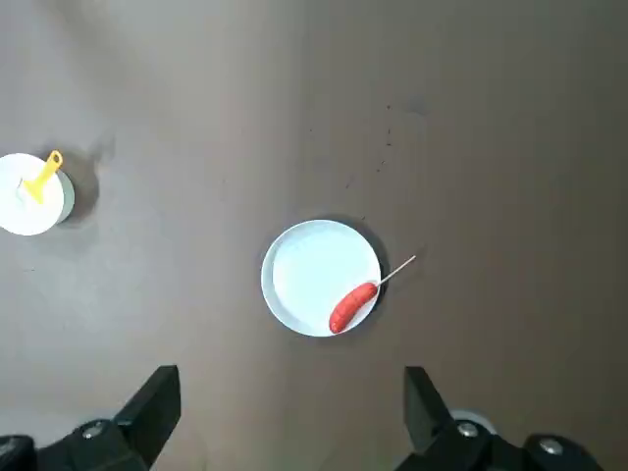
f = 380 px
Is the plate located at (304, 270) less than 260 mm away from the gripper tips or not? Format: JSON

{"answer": false}

